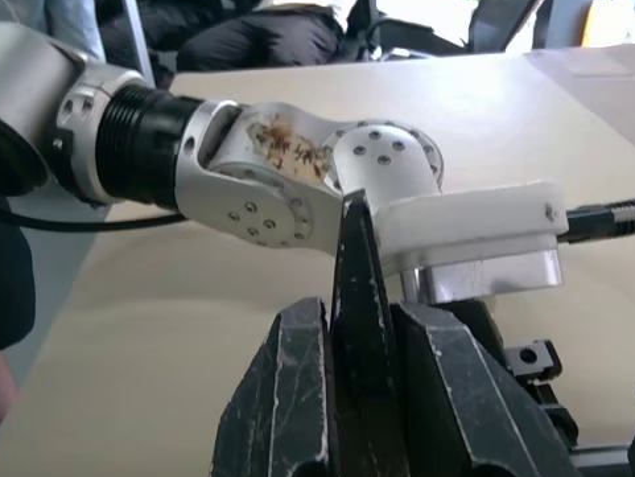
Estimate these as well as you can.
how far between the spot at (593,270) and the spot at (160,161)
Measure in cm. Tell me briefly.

Just about 23.4 cm.

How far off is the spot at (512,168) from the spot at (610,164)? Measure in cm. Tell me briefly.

Looks like 7.5 cm.

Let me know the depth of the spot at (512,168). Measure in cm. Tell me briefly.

The spot at (512,168) sits about 38.9 cm away.

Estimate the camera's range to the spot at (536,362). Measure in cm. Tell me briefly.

Estimated at 12.6 cm.

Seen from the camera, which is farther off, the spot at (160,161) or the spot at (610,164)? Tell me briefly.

the spot at (610,164)

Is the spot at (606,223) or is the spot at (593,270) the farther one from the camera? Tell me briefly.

Looks like the spot at (593,270).

